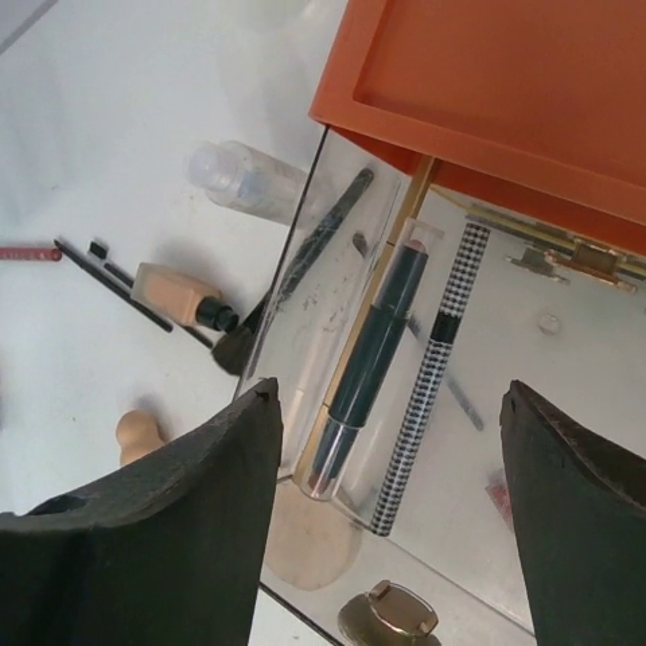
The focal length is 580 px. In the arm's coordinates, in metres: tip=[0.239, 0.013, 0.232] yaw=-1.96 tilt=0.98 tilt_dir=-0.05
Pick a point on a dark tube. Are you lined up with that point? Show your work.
Dark tube: at (374, 355)
Where the gripper would land, going straight down: (555, 353)
Offset right in the picture ≈ -0.040 m
Offset up in the picture ≈ 0.005 m
Picture right, in the arm's axes = (cos(yaw), sin(yaw)) = (cos(-1.96), sin(-1.96)) = (-0.379, -0.925)
Picture up, in the arm's axes = (-sin(yaw), cos(yaw)) = (0.925, -0.379)
Move = offset right * picture right + offset up * picture up = -0.040 * (-0.379, -0.925) + 0.005 * (0.925, -0.379) = (0.020, 0.035) m
Target = tip + move = (0.239, 0.013) + (0.020, 0.035) = (0.259, 0.048) m
Length of the move = sqrt(0.020^2 + 0.035^2) = 0.040 m
Lined up (within 0.02 m)? 0.040 >= 0.02, so no
